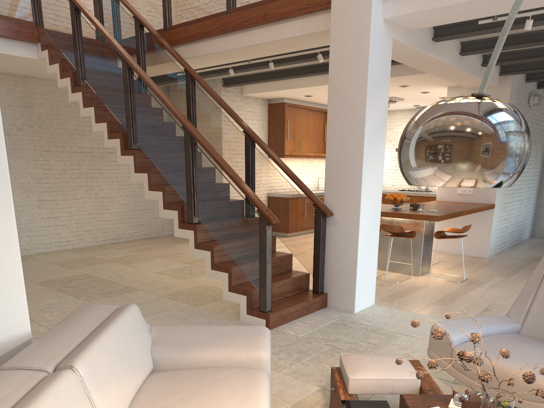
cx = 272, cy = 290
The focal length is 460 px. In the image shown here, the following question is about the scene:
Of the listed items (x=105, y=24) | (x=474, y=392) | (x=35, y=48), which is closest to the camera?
(x=474, y=392)

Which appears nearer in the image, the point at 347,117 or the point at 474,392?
the point at 474,392

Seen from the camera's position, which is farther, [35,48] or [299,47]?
[35,48]

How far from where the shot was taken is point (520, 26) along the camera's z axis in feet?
15.3

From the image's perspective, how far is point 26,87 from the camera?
7443 mm

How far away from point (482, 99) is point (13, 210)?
2.03 m

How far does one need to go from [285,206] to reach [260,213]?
1031 millimetres

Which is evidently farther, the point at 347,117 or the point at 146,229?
the point at 146,229

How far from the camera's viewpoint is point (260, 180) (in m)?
5.37

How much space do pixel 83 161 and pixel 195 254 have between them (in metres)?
4.73

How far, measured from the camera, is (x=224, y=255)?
4.86 m

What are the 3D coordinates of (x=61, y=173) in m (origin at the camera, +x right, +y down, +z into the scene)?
(-3.69, -2.04, 8.10)

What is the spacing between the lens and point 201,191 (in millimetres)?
4741

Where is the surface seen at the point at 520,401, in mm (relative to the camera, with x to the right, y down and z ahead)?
(942, 422, 1754)

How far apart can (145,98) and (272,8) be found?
1699 mm

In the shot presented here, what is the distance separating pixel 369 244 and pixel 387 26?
6.89ft

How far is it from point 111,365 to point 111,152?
298 inches

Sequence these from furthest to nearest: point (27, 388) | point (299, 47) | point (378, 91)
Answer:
1. point (299, 47)
2. point (378, 91)
3. point (27, 388)

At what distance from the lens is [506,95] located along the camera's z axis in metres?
7.29

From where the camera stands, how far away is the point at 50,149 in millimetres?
7887

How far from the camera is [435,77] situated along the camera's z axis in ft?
22.9

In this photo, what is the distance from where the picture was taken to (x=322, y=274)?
508 cm

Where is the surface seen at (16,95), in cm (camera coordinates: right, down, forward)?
(-406, -309, 735)
